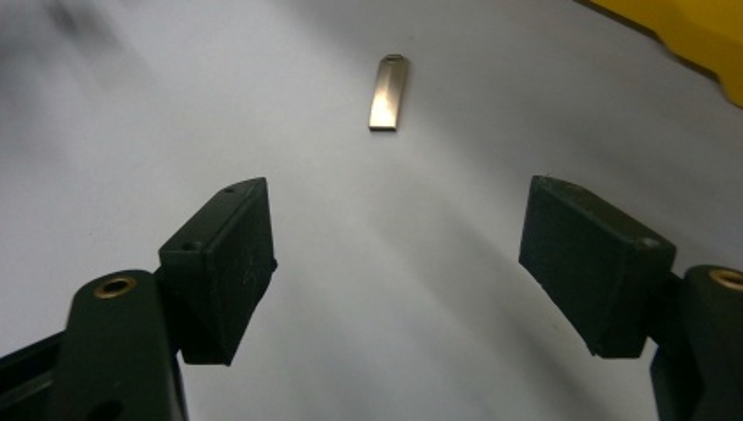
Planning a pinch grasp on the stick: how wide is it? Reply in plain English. The span of the stick from edge to edge is 1.4 cm.
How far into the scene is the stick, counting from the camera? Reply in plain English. From where the picture was taken, the stick is about 16.9 cm away.
